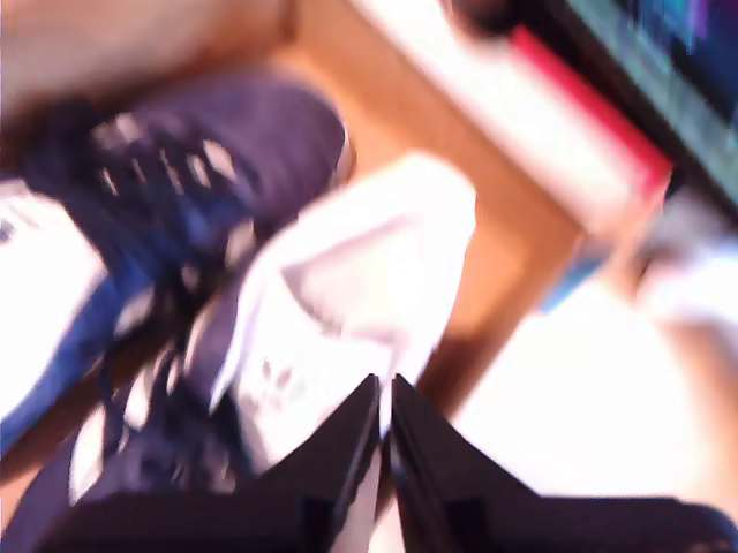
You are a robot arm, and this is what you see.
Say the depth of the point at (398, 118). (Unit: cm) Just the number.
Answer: 29.0
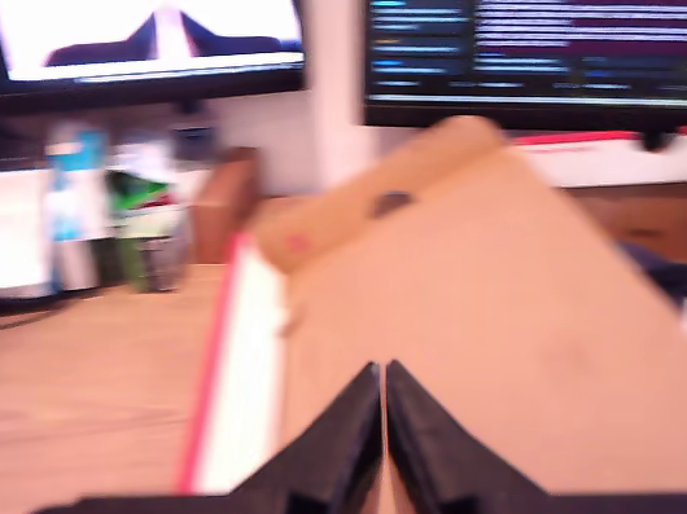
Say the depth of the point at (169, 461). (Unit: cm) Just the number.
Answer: 31.4
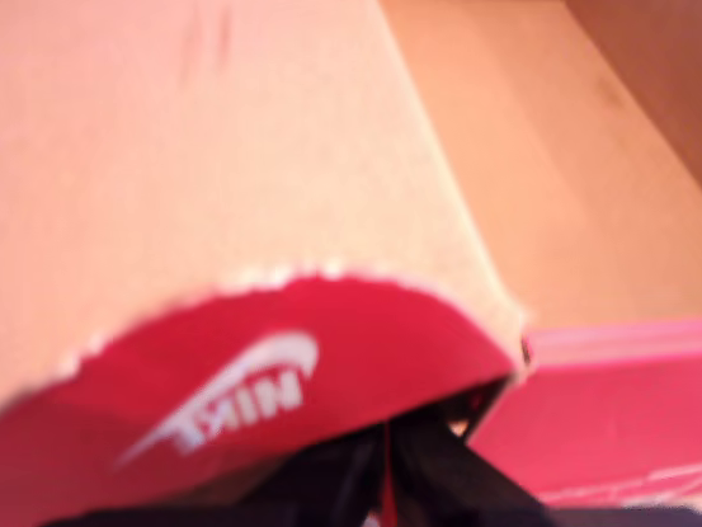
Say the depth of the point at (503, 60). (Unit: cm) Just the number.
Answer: 34.1
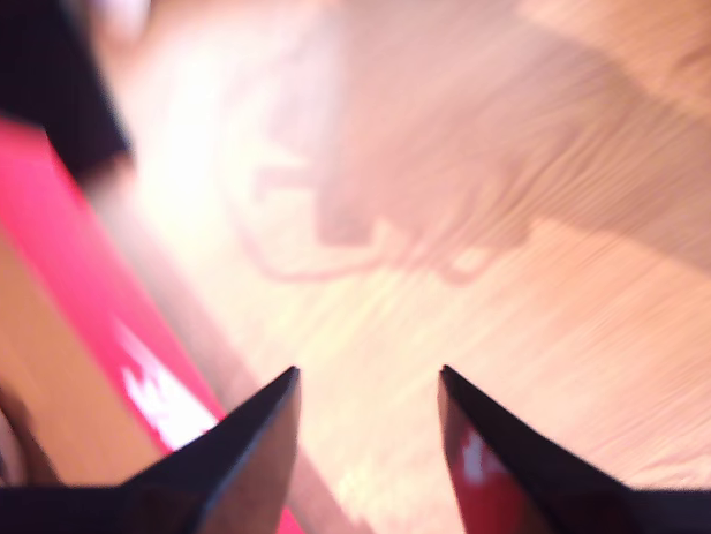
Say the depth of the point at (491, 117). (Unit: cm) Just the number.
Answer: 30.6
